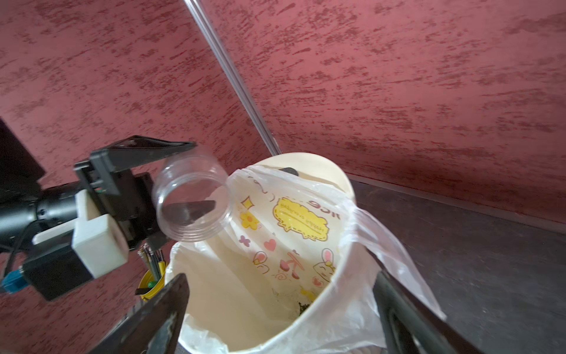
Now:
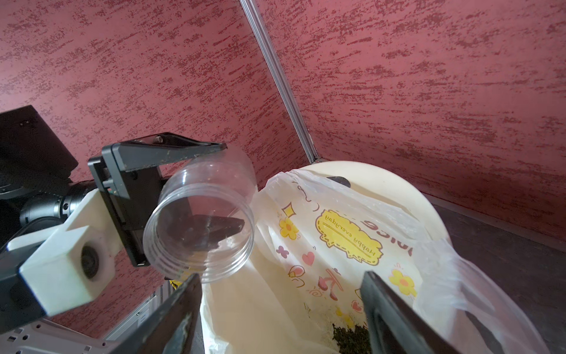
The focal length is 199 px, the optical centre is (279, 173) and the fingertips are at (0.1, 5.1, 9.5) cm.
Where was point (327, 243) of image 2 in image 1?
[284, 228]
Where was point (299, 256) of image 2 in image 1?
[261, 243]
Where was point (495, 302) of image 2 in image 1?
[379, 235]
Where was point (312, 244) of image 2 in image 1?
[272, 231]
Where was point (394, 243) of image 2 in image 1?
[335, 217]
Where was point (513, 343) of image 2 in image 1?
[388, 258]
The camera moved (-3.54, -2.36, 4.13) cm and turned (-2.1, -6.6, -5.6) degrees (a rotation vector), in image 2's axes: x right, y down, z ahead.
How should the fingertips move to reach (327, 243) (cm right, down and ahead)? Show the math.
In image 1: (284, 228)
Lens distortion: small
Corrected for the turn = (284, 228) rotated by (2.1, 6.6, 5.6) degrees = (302, 222)
Parallax in x = 302 - 327 = -25 px
Pixels from centre = 302 - 279 = 23 px
Depth = (focal length * move right - pixels from centre * move ahead) / parallax = (199 * (-3.54) - 23 * 4.13) / (-25) = (-704.46 - 94.99) / (-25) = -799.45 / (-25) = 32.0 cm
Right of the camera: about 7.7 cm
Down from the camera: about 10.5 cm
From the fingertips = (right, down, depth) - fingertips = (7.7, 10.5, 32.0) - (0.1, 5.1, 9.5) = (7.6, 5.4, 22.5) cm
Between the fingers? no
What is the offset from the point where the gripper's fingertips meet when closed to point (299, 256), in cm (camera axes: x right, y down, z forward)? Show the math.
In image 1: (261, 243)
Lens distortion: small
Corrected for the turn = (261, 243) rotated by (2.1, 6.6, 5.6) degrees = (278, 234)
Parallax in y = 234 - 256 = -22 px
Pixels from centre = 234 - 173 = 61 px
Depth = (focal length * move down - pixels from centre * move ahead) / parallax = (199 * (-2.36) - 61 * 4.13) / (-22) = (-469.64 - 251.93) / (-22) = -721.57 / (-22) = 32.8 cm
Right of the camera: about 3.3 cm
Down from the camera: about 12.8 cm
From the fingertips = (right, down, depth) - fingertips = (3.3, 12.8, 32.8) - (0.1, 5.1, 9.5) = (3.2, 7.7, 23.3) cm
Between the fingers? no
